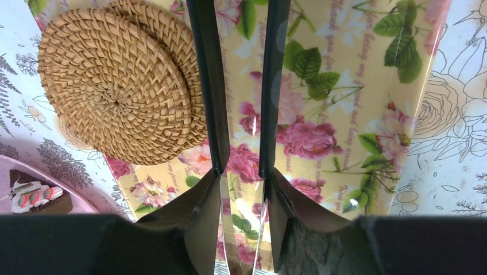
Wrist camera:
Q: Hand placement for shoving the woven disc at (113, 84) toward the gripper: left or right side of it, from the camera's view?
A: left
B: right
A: A
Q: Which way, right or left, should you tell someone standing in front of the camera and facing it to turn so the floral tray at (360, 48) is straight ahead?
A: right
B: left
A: B
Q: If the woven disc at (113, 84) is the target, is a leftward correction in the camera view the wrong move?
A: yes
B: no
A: B
